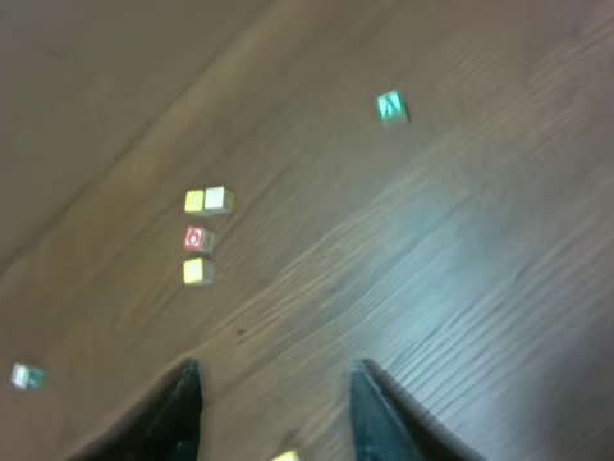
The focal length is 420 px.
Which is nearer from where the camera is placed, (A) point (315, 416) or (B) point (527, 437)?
(B) point (527, 437)

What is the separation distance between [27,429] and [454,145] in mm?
773

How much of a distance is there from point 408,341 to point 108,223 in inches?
20.47

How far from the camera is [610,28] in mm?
461

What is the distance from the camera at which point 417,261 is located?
477mm

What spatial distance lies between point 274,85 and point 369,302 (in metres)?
0.35

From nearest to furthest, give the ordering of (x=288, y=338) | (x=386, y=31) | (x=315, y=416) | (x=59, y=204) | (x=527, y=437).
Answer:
1. (x=527, y=437)
2. (x=315, y=416)
3. (x=288, y=338)
4. (x=386, y=31)
5. (x=59, y=204)

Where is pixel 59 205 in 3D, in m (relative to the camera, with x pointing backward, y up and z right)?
(-0.728, 0.046, -0.456)

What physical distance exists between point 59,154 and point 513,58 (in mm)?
666

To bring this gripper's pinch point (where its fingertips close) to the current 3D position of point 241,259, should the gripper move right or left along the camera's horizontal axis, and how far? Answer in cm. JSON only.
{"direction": "left", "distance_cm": 8.3}

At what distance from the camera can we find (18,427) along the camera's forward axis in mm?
651

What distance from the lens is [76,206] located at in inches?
28.68

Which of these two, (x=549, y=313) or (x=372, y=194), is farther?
(x=372, y=194)

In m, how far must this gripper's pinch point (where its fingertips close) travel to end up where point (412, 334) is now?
0.39

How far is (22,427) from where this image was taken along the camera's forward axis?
649mm

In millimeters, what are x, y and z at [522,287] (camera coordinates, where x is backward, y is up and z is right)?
(-432, -57, 215)

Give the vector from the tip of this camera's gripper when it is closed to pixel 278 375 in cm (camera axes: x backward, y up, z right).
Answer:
(-41.1, -14.3, -2.8)

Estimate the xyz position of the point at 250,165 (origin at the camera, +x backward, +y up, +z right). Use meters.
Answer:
(-0.599, 0.094, -0.084)

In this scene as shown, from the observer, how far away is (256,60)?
0.64 metres

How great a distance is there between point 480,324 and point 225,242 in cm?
33.5

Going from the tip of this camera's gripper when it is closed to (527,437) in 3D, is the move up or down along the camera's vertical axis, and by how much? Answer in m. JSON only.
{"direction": "down", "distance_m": 0.158}

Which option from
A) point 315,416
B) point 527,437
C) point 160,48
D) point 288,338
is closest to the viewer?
point 527,437

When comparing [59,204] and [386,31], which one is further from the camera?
[59,204]

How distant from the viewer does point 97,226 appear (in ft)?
2.27

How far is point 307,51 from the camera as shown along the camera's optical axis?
60.8 cm

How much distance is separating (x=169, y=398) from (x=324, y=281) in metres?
0.45

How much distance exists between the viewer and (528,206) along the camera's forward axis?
0.45 m
